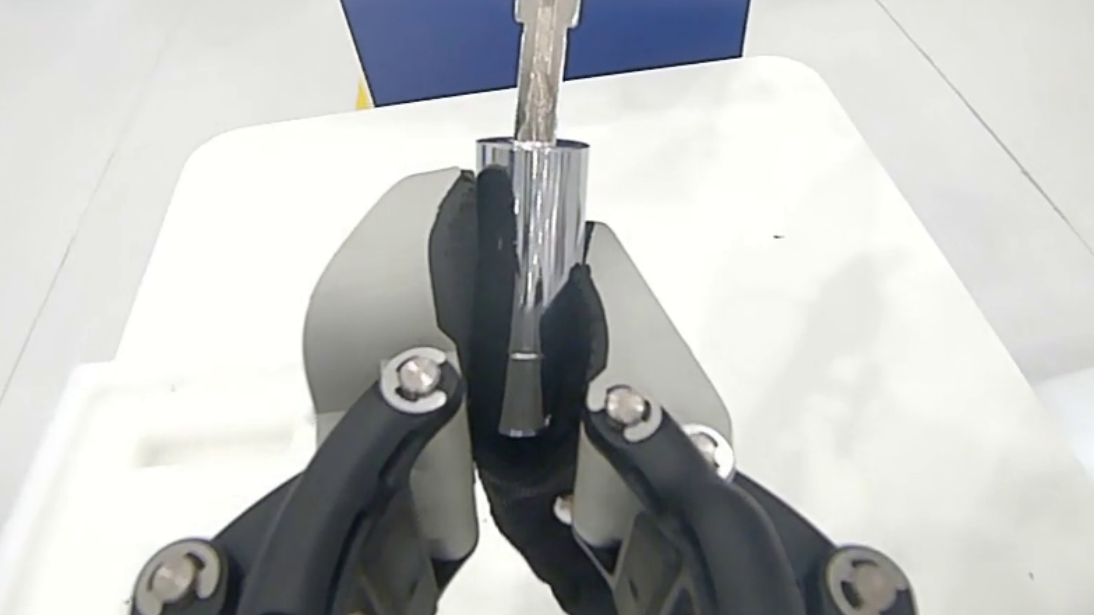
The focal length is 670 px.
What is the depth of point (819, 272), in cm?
47.1
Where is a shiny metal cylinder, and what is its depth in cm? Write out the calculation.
Location: (549, 173)
Edge pixels: (533, 142), (533, 434)
Size in the image = 434 − 142 = 292 px
Physical size ≈ 4.8 cm
Distance = focal length × physical size ÷ size in the image = 670 × 4.8 ÷ 292 = 11.0 cm
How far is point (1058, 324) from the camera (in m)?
1.11
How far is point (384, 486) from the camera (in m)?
0.08
